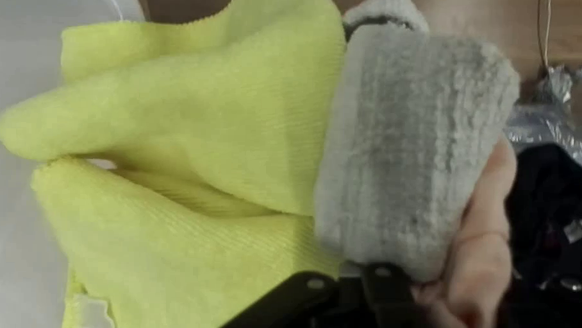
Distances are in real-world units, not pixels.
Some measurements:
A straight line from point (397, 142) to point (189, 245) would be 89 mm long.
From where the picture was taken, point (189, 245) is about 178 mm away.
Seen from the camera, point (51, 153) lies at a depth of 200 mm.
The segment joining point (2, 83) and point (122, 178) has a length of 163 mm.
